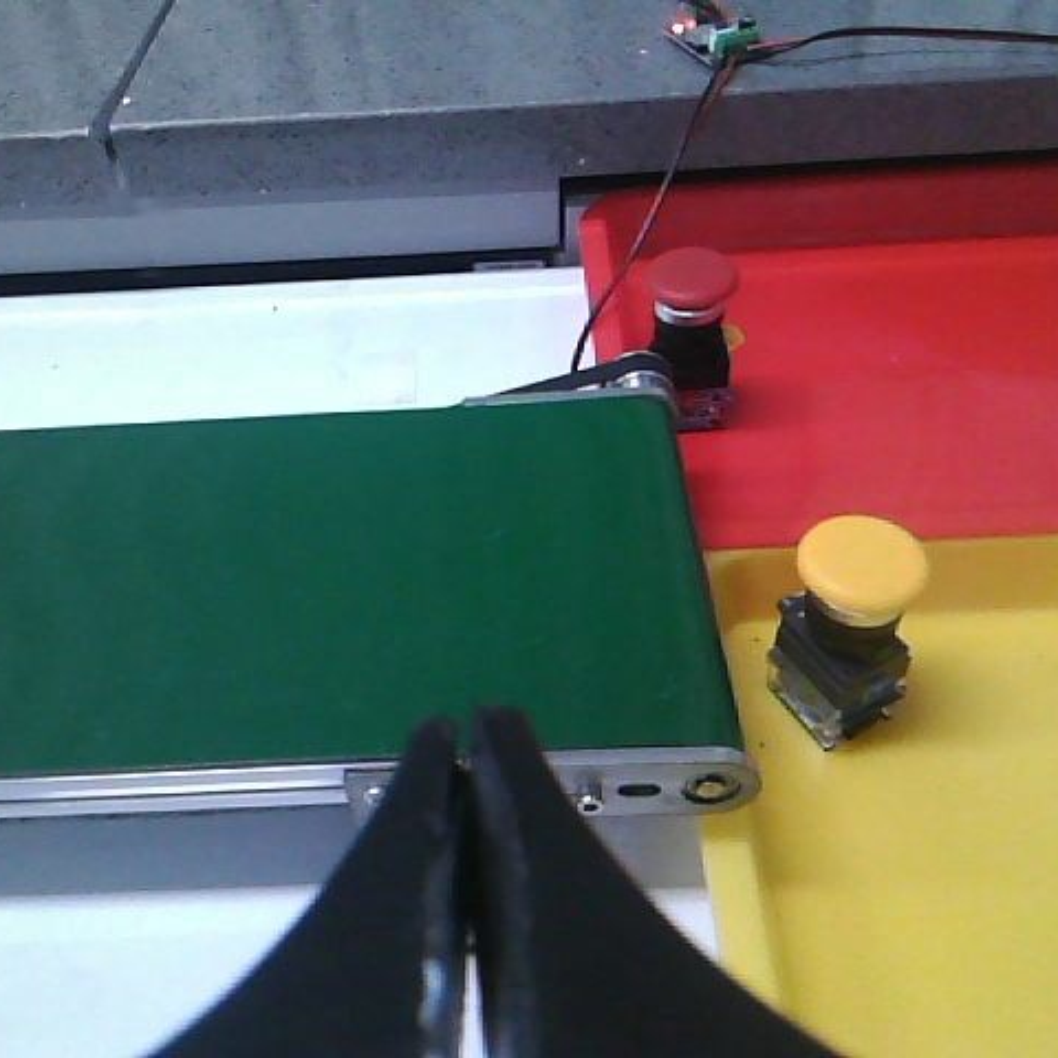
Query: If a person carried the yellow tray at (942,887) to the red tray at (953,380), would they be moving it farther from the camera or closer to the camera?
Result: farther
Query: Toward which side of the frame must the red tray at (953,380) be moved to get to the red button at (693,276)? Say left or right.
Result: left
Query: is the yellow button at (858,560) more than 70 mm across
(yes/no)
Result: no
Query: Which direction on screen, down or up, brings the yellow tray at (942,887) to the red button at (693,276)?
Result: up
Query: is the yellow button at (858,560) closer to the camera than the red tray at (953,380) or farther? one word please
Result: closer
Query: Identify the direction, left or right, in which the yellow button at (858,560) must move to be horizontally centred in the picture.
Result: left
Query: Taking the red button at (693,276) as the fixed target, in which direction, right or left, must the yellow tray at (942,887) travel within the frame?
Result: left
